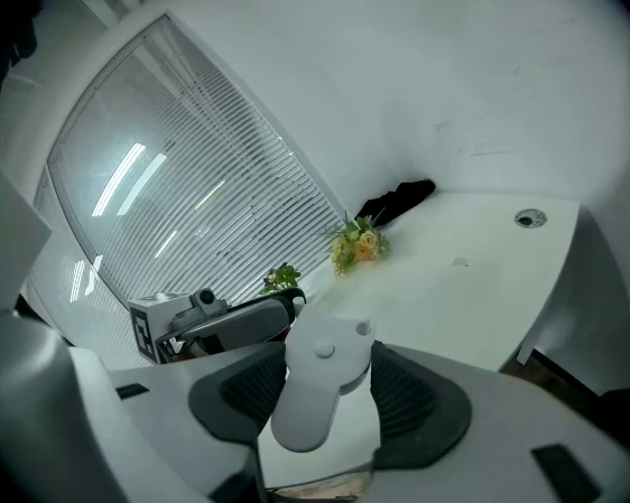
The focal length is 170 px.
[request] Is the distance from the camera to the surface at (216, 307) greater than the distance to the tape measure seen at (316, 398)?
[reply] yes
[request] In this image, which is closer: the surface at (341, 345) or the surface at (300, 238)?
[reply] the surface at (341, 345)
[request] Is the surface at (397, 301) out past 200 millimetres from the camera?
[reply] yes
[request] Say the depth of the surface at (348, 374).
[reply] 77 millimetres
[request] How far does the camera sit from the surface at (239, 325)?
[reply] 120 millimetres
